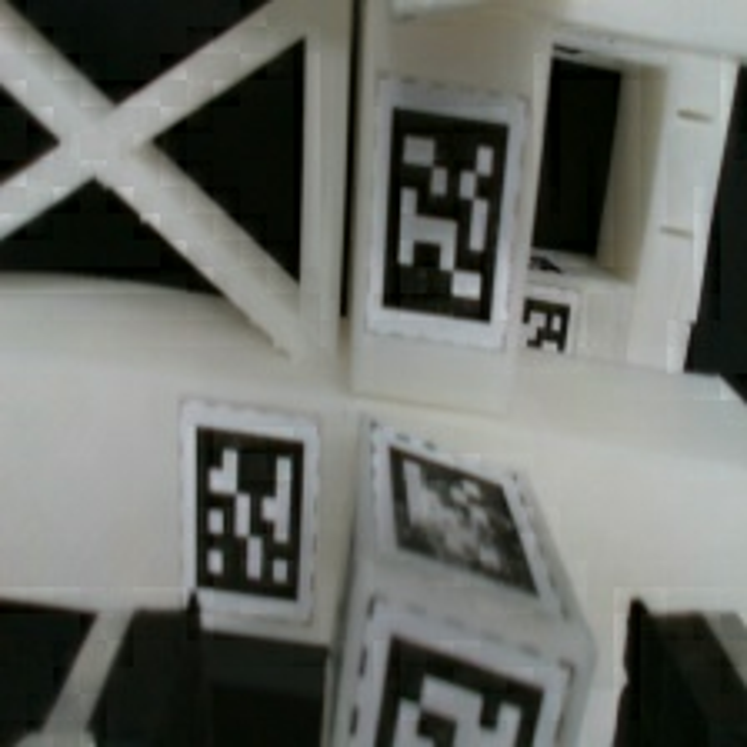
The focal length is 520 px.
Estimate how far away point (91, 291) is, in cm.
11.7
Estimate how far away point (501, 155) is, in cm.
9.1
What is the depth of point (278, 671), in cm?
24.0
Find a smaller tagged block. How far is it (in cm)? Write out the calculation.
Location: (251, 478)
Endpoints: (183, 506), (313, 513)
Apparent size = √((313 − 183)² + (513 − 506)²) = 130 px
Actual size ≈ 2.5 cm
Depth = focal length × actual size / apparent size = 520 × 2.5 / 130 = 10.0 cm
